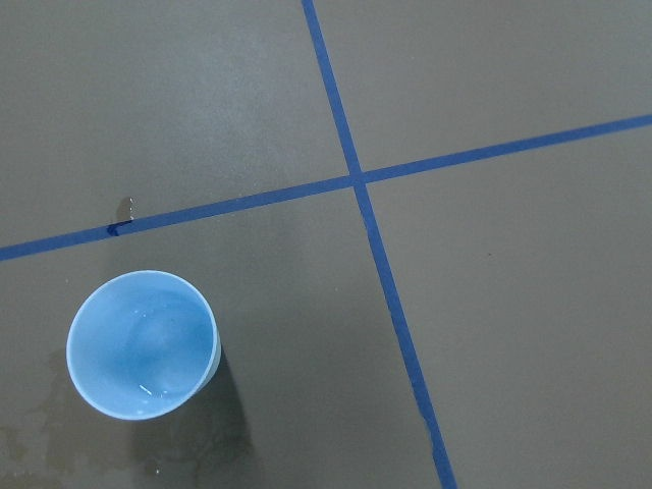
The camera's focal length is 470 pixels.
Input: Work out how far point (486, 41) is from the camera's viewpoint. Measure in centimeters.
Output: 41.9
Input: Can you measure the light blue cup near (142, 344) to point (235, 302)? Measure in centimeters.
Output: 6.8
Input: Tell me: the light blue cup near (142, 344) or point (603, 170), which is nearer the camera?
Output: light blue cup near (142, 344)
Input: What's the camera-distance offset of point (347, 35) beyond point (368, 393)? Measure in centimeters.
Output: 8.6
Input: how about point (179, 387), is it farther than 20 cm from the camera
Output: yes
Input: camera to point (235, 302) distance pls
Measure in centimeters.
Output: 33.9
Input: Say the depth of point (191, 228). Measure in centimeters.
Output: 35.2
